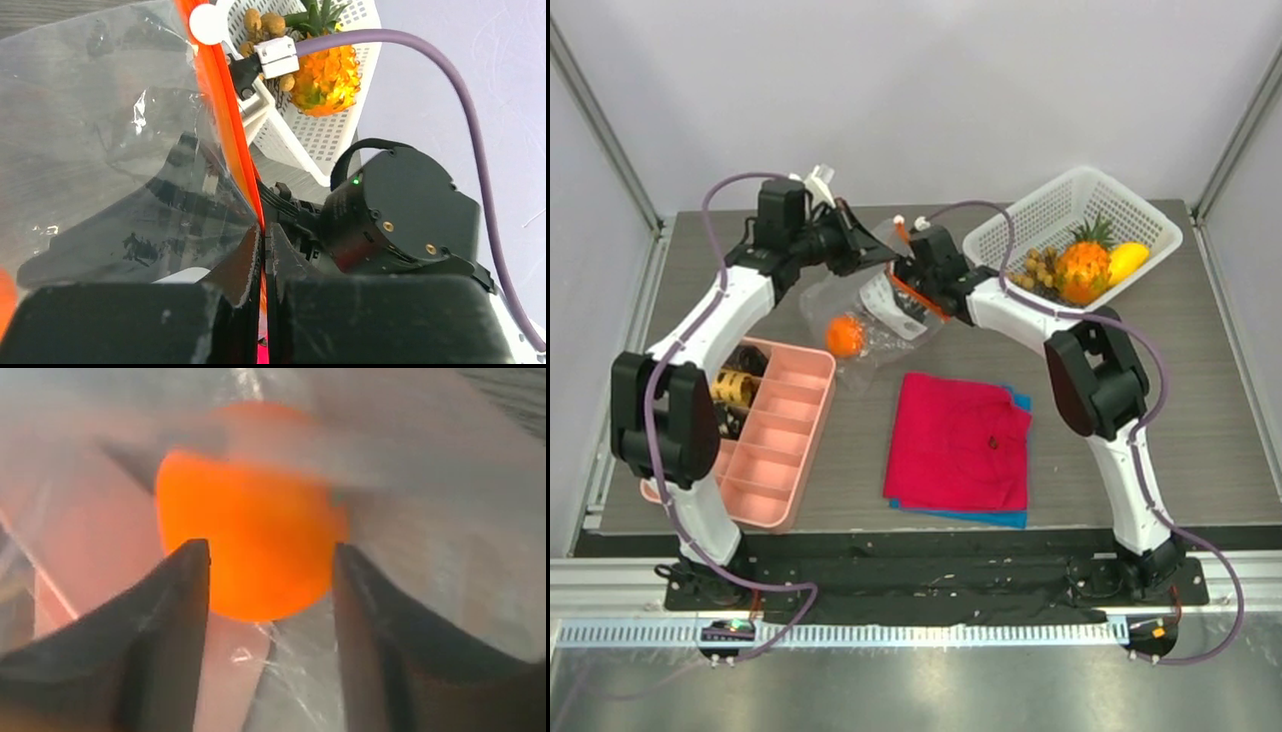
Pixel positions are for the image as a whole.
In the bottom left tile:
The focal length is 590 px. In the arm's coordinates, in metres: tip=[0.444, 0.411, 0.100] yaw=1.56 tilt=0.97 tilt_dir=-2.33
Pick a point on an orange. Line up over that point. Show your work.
Orange: at (248, 498)
Going straight down, the gripper lands at: (433, 494)
Gap right in the picture ≈ -0.028 m
Gap up in the picture ≈ 0.005 m
Picture right, in the arm's axes = (cos(yaw), sin(yaw)) = (cos(1.56), sin(1.56)) = (0.011, 1.000)
Picture up, in the arm's axes = (-sin(yaw), cos(yaw)) = (-1.000, 0.011)
Move = gap right × picture right + gap up × picture up = -0.028 × (0.011, 1.000) + 0.005 × (-1.000, 0.011) = (-0.005, -0.028) m
Target = tip + move = (0.444, 0.411) + (-0.005, -0.028) = (0.439, 0.383) m
Distance to move = √((-0.005)² + (-0.028)²) = 0.028 m
Lined up to begin with (within 0.02 m)? 0.028 ≥ 0.02, so no
